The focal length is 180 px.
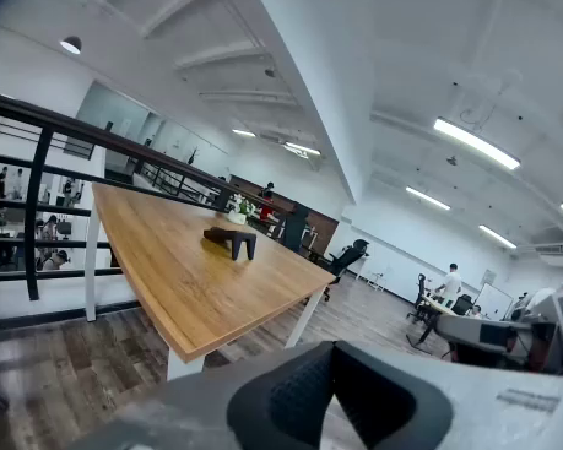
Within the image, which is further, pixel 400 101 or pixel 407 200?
pixel 407 200

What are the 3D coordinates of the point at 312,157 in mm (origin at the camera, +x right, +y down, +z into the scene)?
(916, -2173, 5781)

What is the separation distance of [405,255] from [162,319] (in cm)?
574.2

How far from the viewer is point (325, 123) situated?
2.145m

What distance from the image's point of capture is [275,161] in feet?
20.779

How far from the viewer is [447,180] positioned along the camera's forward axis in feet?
11.307

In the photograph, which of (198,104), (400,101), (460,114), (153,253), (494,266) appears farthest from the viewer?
(198,104)

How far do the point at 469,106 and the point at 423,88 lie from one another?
73.0 centimetres

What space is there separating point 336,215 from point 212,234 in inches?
201.62

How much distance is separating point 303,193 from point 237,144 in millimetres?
3229

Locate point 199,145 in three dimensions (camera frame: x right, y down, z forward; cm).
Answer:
(-294.4, -280.2, 640.3)

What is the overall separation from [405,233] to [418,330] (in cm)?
295.0

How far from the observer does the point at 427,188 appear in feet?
13.840

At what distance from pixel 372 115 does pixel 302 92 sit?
2155 millimetres

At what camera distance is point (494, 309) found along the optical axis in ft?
8.872

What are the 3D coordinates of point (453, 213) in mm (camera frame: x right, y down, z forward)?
(5069, -490, 4105)

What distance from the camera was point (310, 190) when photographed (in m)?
5.837

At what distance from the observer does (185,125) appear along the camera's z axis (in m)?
5.799

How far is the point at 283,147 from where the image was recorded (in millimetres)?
6291

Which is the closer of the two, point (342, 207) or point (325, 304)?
point (325, 304)

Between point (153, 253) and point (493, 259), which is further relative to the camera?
point (493, 259)

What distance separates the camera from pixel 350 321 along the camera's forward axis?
2.130m

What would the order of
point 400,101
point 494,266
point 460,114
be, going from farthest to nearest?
point 494,266 → point 400,101 → point 460,114
